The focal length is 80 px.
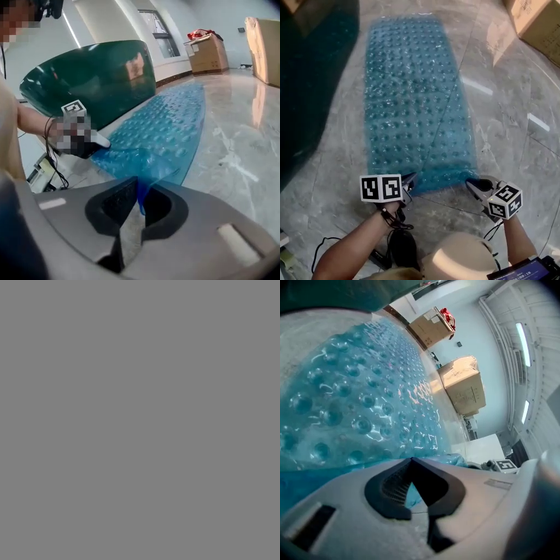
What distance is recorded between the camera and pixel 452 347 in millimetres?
2227

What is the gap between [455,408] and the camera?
1.181m

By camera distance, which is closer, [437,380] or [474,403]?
[437,380]

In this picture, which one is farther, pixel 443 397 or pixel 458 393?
pixel 458 393

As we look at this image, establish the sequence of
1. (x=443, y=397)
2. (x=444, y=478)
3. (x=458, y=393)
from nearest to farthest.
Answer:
1. (x=444, y=478)
2. (x=443, y=397)
3. (x=458, y=393)

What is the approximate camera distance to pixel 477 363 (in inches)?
40.50

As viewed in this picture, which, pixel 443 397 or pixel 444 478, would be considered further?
pixel 443 397

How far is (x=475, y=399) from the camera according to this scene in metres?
1.017

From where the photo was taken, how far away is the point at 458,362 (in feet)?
3.651

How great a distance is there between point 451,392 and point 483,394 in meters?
0.436

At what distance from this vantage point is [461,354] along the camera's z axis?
2342 mm

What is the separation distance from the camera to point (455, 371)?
100.8 centimetres

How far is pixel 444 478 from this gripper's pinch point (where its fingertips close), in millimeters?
55

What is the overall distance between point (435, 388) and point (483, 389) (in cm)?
77.1

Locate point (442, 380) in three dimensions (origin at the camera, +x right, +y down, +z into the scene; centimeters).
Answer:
(31.7, -54.3, 108.4)

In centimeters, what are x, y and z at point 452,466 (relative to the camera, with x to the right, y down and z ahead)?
(3.8, 5.2, 8.4)

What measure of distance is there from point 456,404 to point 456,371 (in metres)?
0.463

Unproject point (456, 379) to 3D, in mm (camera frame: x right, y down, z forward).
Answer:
(451, -478, 907)

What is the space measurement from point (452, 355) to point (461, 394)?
2523 mm

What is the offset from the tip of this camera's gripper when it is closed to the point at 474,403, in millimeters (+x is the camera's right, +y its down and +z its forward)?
(780, -278, 960)

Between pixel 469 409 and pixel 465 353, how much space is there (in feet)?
8.514

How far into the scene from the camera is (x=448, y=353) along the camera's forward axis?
240.8cm

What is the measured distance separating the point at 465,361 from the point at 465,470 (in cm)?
150.0

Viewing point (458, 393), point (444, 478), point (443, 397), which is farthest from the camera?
point (458, 393)

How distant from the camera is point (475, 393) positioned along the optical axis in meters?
0.949

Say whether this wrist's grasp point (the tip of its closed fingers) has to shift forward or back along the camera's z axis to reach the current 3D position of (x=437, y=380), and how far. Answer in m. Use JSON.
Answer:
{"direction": "forward", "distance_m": 0.677}
